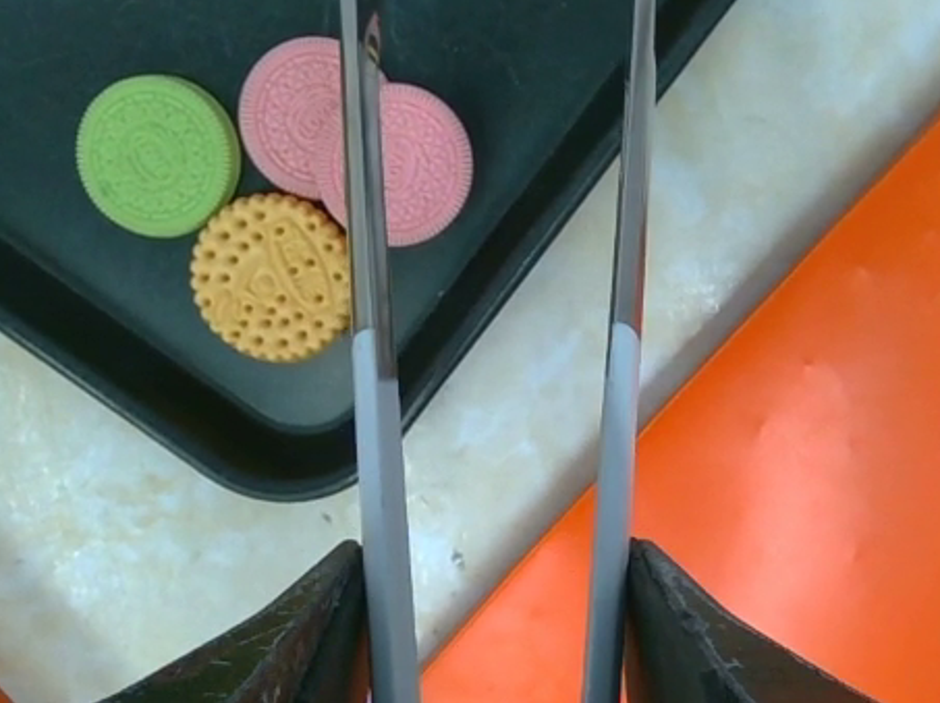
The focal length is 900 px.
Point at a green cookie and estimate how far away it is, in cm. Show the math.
Position in the image: (156, 154)
Endpoints: (75, 156), (241, 156)
Apparent span = 241 − 75 = 166 px
True span ≈ 4.7 cm
Distance from the camera = focal length × true span ÷ apparent span = 900 × 4.7 ÷ 166 = 25.5 cm
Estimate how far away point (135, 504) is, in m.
0.285
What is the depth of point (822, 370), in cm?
28.1
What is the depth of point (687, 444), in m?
0.284
